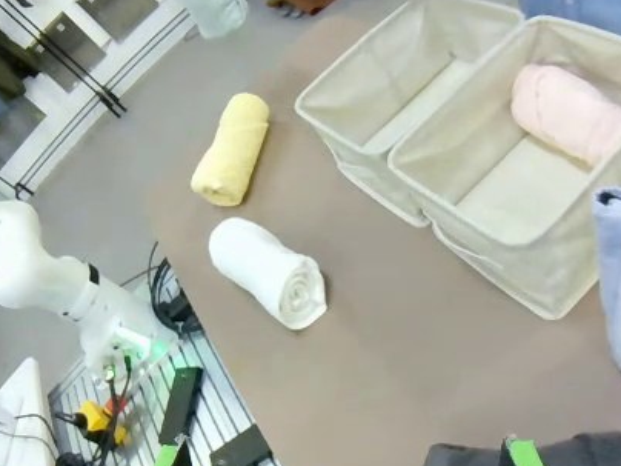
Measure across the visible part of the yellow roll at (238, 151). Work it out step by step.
True size ≈ 8.1 cm
Opposite edges: (214, 140), (256, 160)
Size in the image = √((256 − 214)² + (160 − 140)²) = 47 px
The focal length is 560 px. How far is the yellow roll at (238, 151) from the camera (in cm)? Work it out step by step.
Distance = focal length × true size ÷ size in the image = 560 × 8.1 ÷ 47 = 96.5 cm
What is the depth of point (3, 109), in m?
3.467
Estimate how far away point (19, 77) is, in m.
3.404
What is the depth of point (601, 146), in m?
0.536
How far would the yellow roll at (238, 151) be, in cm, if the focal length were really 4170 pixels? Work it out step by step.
Distance = focal length × true size ÷ size in the image = 4170 × 8.1 ÷ 47 = 718.7 cm
